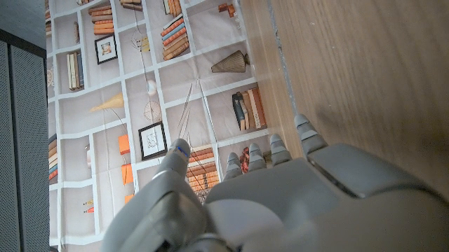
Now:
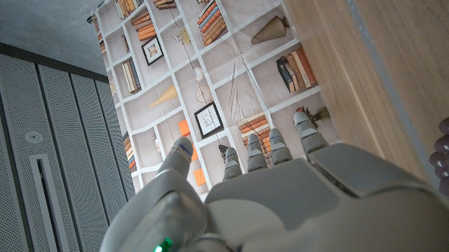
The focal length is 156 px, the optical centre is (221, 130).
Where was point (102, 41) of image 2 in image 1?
[49, 21]
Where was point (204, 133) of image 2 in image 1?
[145, 154]
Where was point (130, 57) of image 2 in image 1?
[79, 49]
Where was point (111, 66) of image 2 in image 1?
[54, 53]
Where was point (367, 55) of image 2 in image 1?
[295, 124]
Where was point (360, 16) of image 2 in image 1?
[290, 84]
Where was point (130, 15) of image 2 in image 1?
[89, 3]
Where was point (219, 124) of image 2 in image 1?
[164, 148]
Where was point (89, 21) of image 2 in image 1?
out of view
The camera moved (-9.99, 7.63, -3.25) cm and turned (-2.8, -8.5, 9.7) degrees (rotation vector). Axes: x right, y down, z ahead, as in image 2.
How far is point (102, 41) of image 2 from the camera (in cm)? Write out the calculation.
Same point in image 1: (49, 21)
Lens distortion: small, but non-square pixels can throw off triangulation
Estimated depth: about 83.8 cm
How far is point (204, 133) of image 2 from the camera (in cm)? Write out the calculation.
Same point in image 1: (145, 154)
Lens distortion: small
Without the rotation = (145, 154) rotated by (2.8, 8.5, -9.7) degrees = (176, 155)
Disparity in x = 176 - 204 = -28 px
Pixels from centre = 176 - 221 = -45 px
Depth = (focal length * move right - pixels from centre * move ahead) / disparity = (156 * (-9.99) - (-45) * (-3.25)) / (-28) = (-1558.44 - 146.25) / (-28) = -1704.69 / (-28) = 60.9 cm
